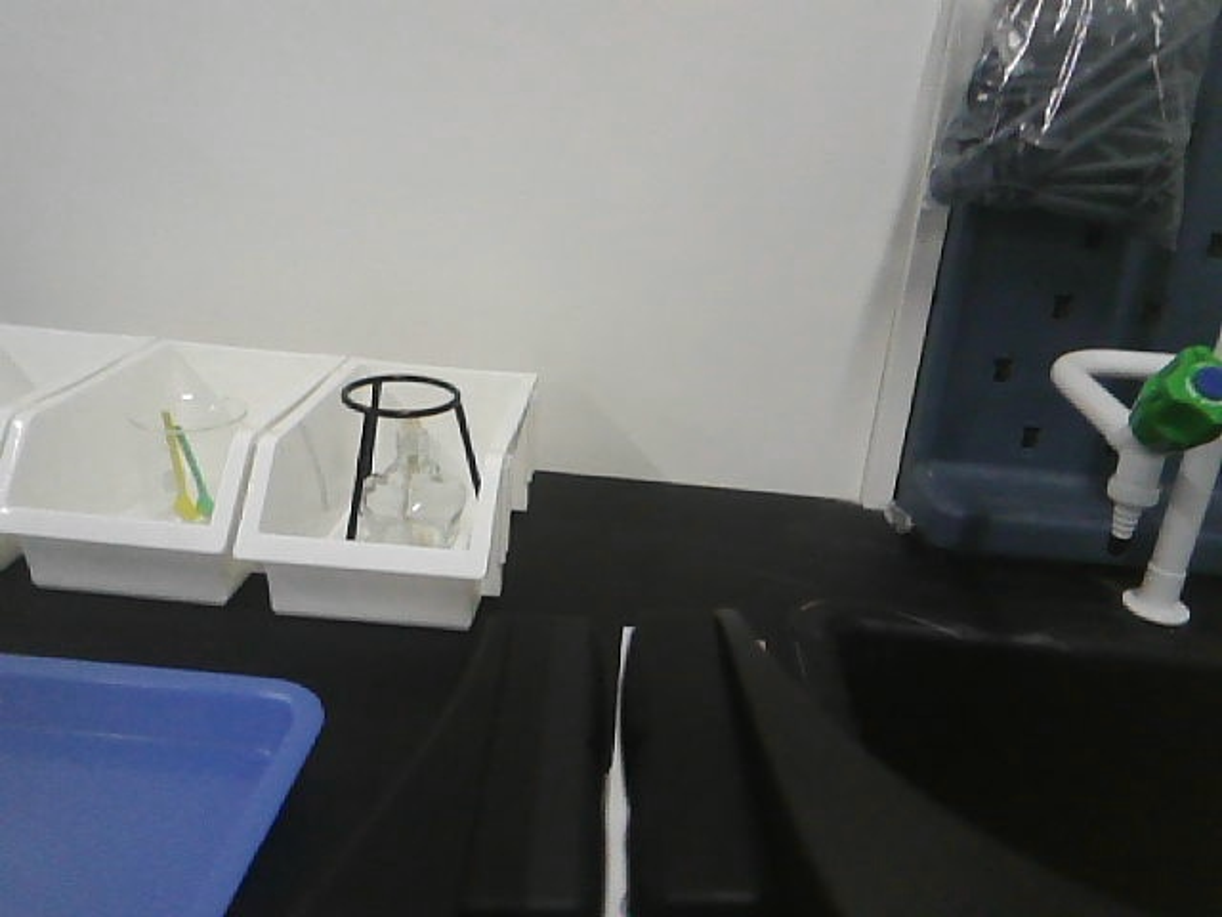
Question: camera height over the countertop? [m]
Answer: The camera is at 0.344 m.

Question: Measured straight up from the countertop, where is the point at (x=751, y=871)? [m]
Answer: Its height is 0.287 m.

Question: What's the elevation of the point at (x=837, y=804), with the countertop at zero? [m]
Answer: It's 0.291 m up.

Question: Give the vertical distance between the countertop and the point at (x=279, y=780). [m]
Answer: It's 0.031 m up.

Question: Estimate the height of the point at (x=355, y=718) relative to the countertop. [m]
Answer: It's 0.000 m up.

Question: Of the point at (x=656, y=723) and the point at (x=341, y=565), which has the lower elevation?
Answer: It's the point at (x=341, y=565).

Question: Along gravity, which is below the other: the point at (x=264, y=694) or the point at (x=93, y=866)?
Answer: It's the point at (x=93, y=866).

